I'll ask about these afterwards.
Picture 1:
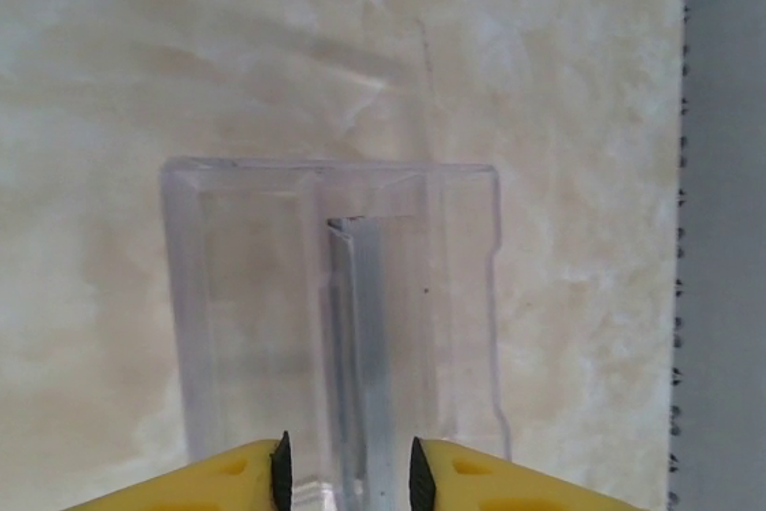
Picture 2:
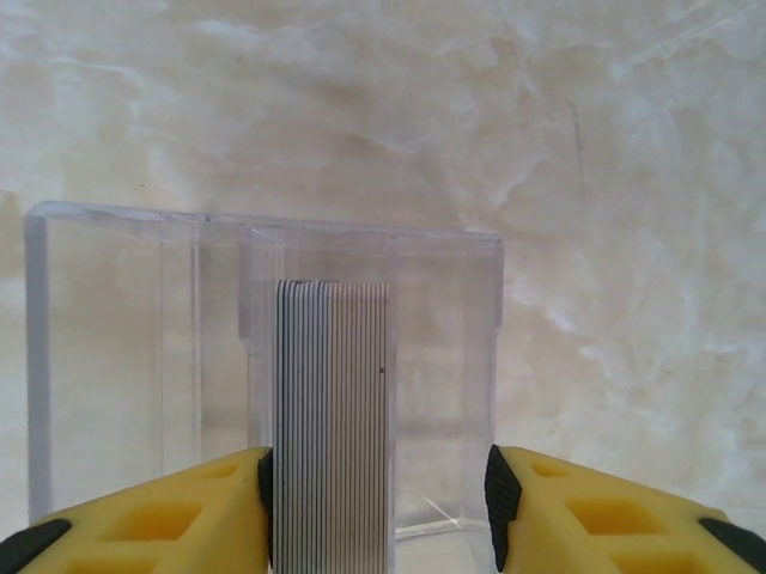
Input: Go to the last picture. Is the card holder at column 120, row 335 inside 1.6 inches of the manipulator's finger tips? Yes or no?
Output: no
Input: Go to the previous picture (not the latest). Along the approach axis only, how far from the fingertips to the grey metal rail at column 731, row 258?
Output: Roughly 8.9 inches.
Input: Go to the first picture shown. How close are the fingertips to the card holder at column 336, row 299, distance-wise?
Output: Around 3.8 inches, I'd say.
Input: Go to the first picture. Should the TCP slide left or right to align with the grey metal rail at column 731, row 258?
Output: I'm going with right.
